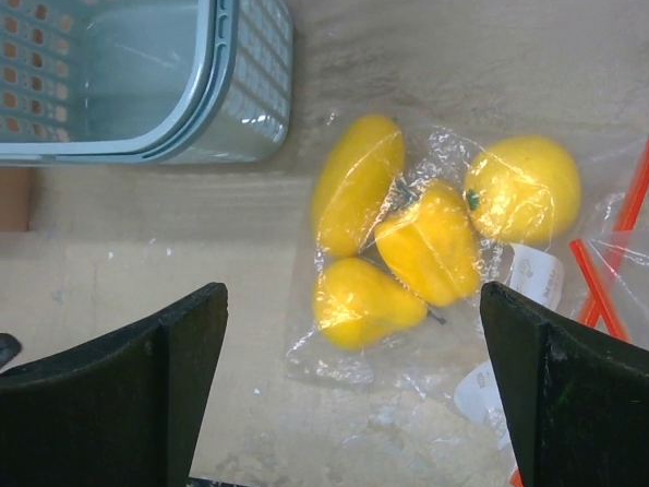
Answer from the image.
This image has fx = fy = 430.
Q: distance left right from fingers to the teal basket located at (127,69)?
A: 23.5 centimeters to the left.
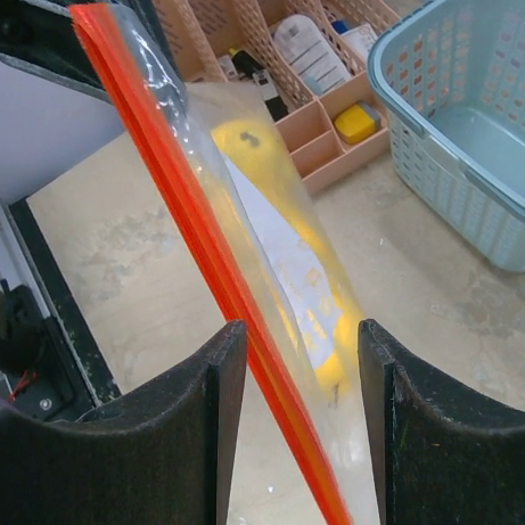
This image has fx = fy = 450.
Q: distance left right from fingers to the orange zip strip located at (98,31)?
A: 5.4 centimeters to the left.
